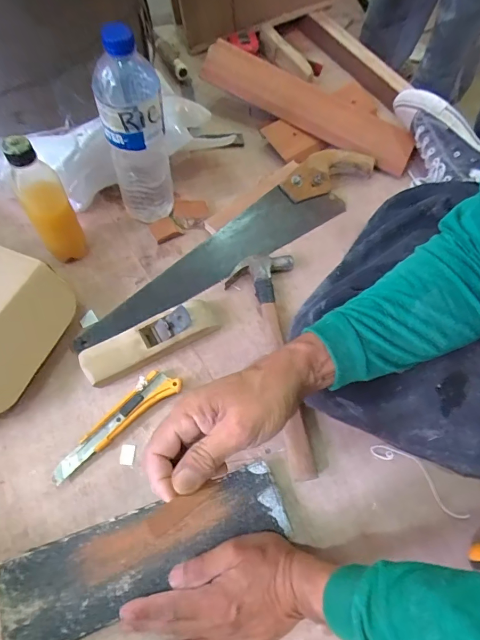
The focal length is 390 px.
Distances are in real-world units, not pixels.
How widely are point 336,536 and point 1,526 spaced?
368mm

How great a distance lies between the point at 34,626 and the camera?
37.0 centimetres

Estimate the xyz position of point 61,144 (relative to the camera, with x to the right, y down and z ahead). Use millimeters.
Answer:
(-239, -235, 521)

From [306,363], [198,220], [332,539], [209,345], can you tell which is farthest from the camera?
[198,220]

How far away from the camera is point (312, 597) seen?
0.347m

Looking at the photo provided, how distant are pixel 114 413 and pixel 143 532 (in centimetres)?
13.4

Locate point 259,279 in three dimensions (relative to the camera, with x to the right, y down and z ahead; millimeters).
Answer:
(28, -58, 566)

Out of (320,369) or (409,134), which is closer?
(320,369)

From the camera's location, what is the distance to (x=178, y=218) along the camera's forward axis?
2.004 ft

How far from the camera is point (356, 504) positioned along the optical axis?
0.462 metres

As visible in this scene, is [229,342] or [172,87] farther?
[172,87]

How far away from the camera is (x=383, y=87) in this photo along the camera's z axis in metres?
0.755

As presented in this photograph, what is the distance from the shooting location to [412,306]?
1.181 ft

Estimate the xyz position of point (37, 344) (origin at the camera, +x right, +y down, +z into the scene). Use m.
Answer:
(-0.241, 0.029, 0.462)

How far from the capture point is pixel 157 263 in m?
0.586

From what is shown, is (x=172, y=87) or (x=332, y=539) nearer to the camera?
(x=332, y=539)

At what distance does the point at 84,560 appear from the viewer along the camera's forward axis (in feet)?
1.305

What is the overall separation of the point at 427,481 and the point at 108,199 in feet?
1.984

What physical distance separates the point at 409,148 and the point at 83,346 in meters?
0.640

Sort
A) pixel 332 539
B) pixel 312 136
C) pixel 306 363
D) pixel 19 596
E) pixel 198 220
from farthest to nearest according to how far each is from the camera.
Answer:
pixel 312 136
pixel 198 220
pixel 332 539
pixel 19 596
pixel 306 363

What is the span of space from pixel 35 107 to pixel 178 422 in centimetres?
45.6

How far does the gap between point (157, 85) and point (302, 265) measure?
0.308 m

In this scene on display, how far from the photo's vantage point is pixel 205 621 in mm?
368
